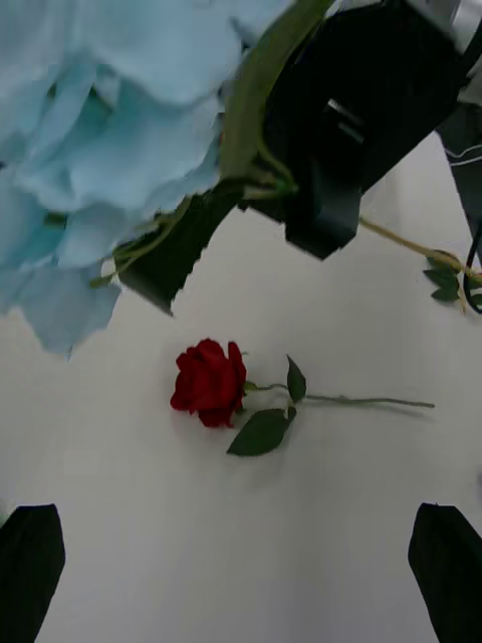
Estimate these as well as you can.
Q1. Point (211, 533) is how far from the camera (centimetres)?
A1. 36.4 cm

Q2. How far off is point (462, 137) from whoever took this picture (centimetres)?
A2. 276.3 cm

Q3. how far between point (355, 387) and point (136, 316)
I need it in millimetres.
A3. 288 mm

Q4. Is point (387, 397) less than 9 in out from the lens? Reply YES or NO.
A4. NO

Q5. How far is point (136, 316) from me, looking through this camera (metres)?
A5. 0.498 m

